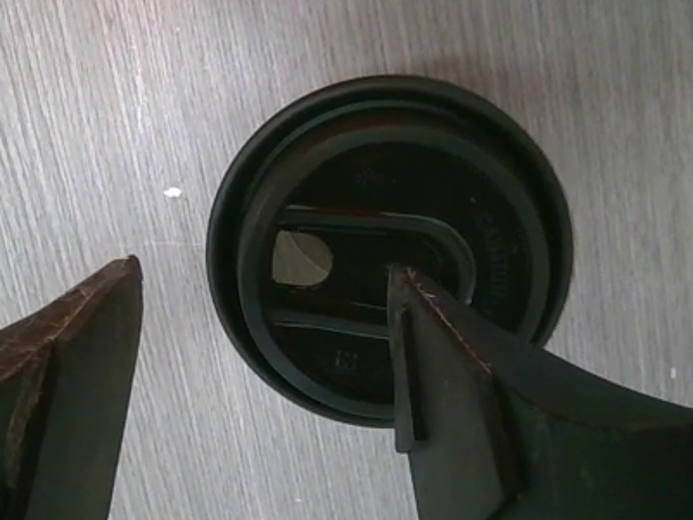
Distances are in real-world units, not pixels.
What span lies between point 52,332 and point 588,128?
0.212 m

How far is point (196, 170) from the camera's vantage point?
0.255 metres

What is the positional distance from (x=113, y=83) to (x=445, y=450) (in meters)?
0.199

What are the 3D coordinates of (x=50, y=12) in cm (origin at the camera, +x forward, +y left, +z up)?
(23.7, 11.1, 9.3)

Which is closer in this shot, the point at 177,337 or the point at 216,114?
the point at 216,114

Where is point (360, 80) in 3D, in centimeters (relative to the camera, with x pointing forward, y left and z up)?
(15.6, -0.3, 4.2)

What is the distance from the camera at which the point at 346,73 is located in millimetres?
246

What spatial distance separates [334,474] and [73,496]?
0.204 meters

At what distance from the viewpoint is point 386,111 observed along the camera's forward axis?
151 millimetres

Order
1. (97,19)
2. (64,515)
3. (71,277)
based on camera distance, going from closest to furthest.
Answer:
1. (64,515)
2. (97,19)
3. (71,277)

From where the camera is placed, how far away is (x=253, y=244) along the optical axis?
0.152 m

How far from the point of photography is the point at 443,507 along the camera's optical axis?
105 mm

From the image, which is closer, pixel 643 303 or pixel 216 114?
pixel 216 114

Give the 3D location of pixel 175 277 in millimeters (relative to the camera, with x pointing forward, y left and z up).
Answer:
(267, 69, -7)

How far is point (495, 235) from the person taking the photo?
0.508ft

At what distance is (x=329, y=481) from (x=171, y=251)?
0.118m

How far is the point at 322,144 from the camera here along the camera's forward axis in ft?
0.483

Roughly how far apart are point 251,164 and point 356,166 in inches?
1.02

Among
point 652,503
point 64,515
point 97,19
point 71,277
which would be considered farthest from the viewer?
point 71,277

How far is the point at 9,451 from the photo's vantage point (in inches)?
2.94

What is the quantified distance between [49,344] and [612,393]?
0.073 metres

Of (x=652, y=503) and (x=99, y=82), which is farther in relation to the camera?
(x=99, y=82)

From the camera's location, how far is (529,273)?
157 mm
